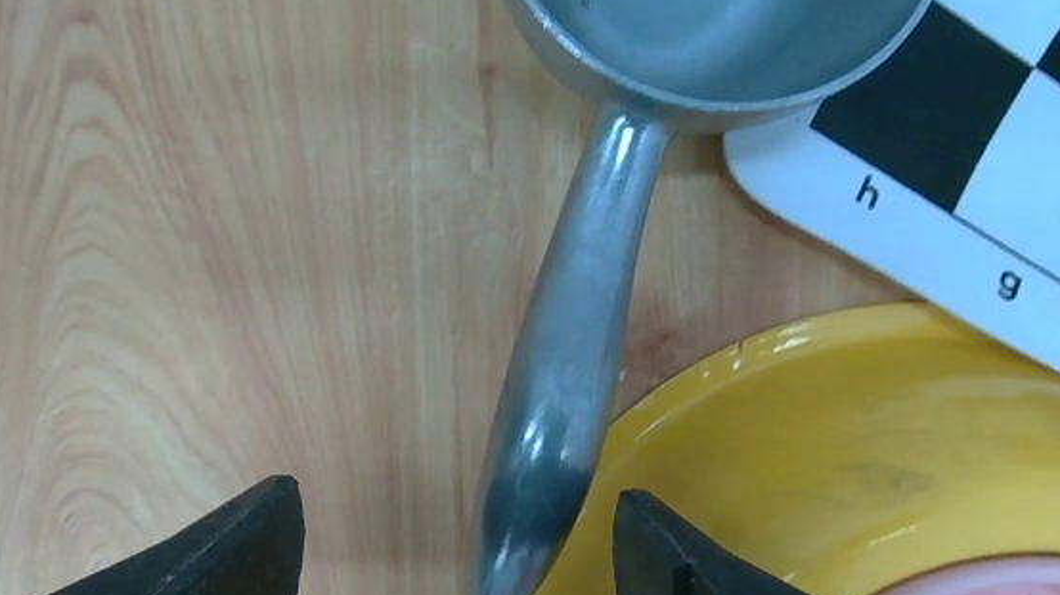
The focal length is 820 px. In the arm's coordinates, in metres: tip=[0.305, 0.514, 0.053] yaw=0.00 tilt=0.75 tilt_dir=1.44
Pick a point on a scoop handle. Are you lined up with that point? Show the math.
Scoop handle: at (553, 406)
Where the gripper would land if it went straight down: (445, 464)
Offset right in the picture ≈ 0.016 m
Offset up in the picture ≈ 0.019 m
Picture right, in the arm's axes = (cos(yaw), sin(yaw)) = (cos(0.00), sin(0.00)) = (1.000, 0.000)
Picture up, in the arm's axes = (-sin(yaw), cos(yaw)) = (0.000, 1.000)
Move = offset right × picture right + offset up × picture up = 0.016 × (1.000, 0.000) + 0.019 × (0.000, 1.000) = (0.016, 0.019) m
New position = tip + move = (0.305, 0.514) + (0.016, 0.019) = (0.321, 0.533) m
Distance to move = √(0.016² + 0.019²) = 0.025 m
Lined up (within 0.02 m)? 0.025 ≥ 0.02, so no
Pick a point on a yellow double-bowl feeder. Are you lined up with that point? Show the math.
Yellow double-bowl feeder: at (863, 446)
Where the gripper would land if it went straight down: (445, 464)
Offset right in the picture ≈ 0.078 m
Offset up in the picture ≈ 0.008 m
Picture right, in the arm's axes = (cos(yaw), sin(yaw)) = (cos(0.00), sin(0.00)) = (1.000, 0.000)
Picture up, in the arm's axes = (-sin(yaw), cos(yaw)) = (0.000, 1.000)
Move = offset right × picture right + offset up × picture up = 0.078 × (1.000, 0.000) + 0.008 × (0.000, 1.000) = (0.078, 0.008) m
New position = tip + move = (0.305, 0.514) + (0.078, 0.008) = (0.383, 0.522) m
Distance to move = √(0.078² + 0.008²) = 0.078 m
Lined up (within 0.02 m)? 0.078 ≥ 0.02, so no
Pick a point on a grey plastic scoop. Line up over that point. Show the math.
Grey plastic scoop: at (706, 39)
Where the gripper would land if it went straight down: (445, 464)
Offset right in the picture ≈ 0.054 m
Offset up in the picture ≈ 0.089 m
Picture right, in the arm's axes = (cos(yaw), sin(yaw)) = (cos(0.00), sin(0.00)) = (1.000, 0.000)
Picture up, in the arm's axes = (-sin(yaw), cos(yaw)) = (0.000, 1.000)
Move = offset right × picture right + offset up × picture up = 0.054 × (1.000, 0.000) + 0.089 × (0.000, 1.000) = (0.054, 0.089) m
New position = tip + move = (0.305, 0.514) + (0.054, 0.089) = (0.359, 0.603) m
Distance to move = √(0.054² + 0.089²) = 0.104 m
Lined up to begin with (within 0.02 m)? 0.104 ≥ 0.02, so no
